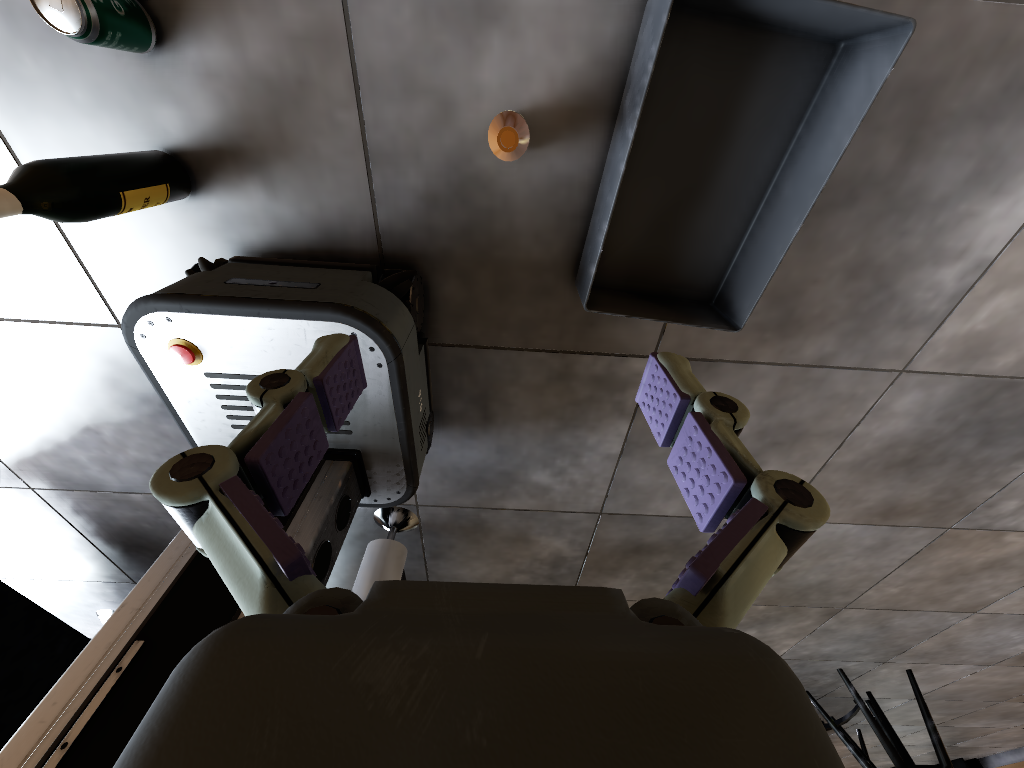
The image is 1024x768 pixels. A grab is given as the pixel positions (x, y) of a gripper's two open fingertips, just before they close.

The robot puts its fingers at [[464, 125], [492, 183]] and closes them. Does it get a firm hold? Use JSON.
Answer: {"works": false, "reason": "misses"}

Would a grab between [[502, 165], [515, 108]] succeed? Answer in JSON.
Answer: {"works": true}

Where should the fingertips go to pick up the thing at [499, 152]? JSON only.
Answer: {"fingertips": [[485, 125], [531, 150]]}

